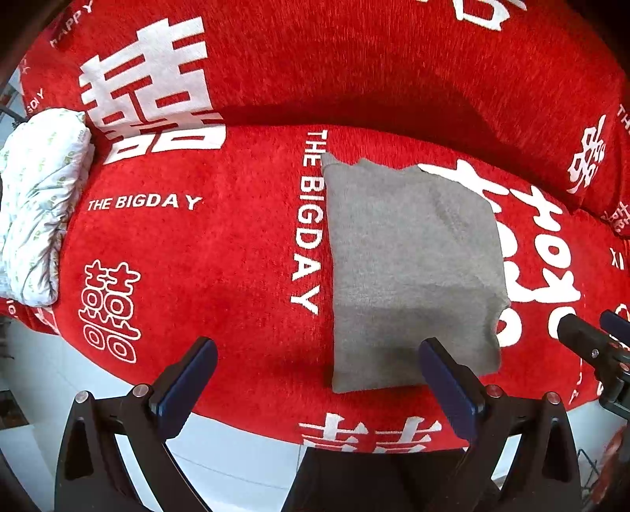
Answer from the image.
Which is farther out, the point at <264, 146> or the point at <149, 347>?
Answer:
point at <264, 146>
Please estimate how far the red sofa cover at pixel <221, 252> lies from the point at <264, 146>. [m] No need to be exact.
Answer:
0.20
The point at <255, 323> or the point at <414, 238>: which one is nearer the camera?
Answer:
point at <414, 238>
